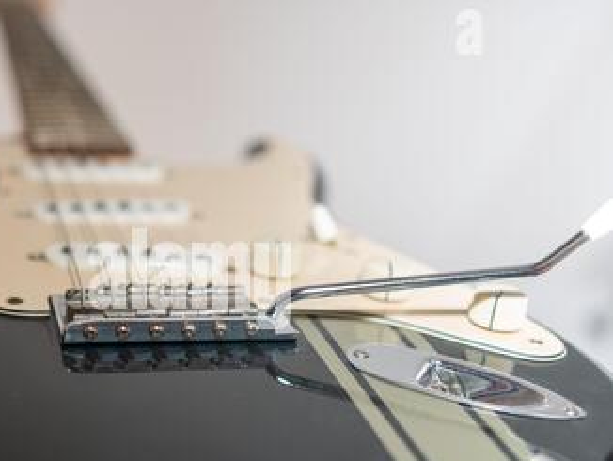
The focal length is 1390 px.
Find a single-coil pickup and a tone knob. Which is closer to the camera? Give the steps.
Single-coil pickup: at (113, 211), depth ≈ 64.9 cm
Tone knob: at (499, 309), depth ≈ 53.3 cm
Comparison: 53.3 < 64.9
Closer to the camera: tone knob
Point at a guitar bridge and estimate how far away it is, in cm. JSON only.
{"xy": [164, 315], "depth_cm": 51.8}
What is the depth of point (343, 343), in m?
0.521
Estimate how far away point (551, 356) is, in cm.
52.3
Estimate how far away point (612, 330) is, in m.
0.750
